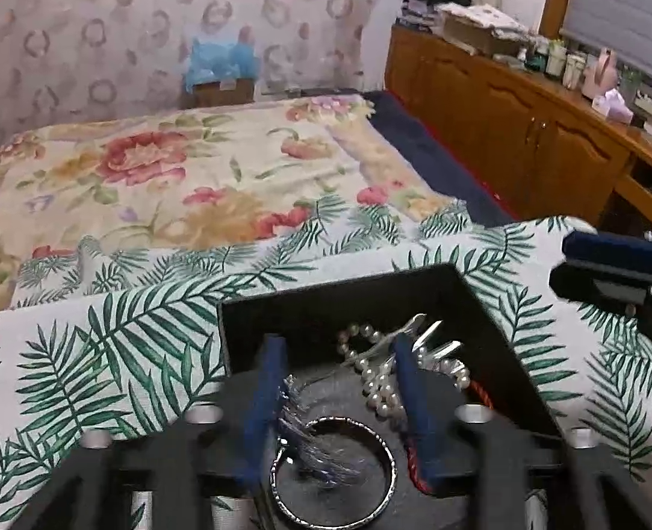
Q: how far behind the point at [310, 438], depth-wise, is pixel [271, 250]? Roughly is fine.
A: 496 mm
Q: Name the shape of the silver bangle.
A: Round, like a ring
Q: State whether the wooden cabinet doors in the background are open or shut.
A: Shut
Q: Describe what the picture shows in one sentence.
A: A gripper with blue-padded fingers reaches over an open black box holding a silver bangle, pearls and other jewellery on a leaf-patterned cloth, with a floral bed and wooden cabinets behind.
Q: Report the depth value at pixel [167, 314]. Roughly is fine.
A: 221 mm
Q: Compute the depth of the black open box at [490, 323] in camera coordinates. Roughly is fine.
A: 173 mm
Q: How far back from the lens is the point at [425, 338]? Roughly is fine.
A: 208 mm
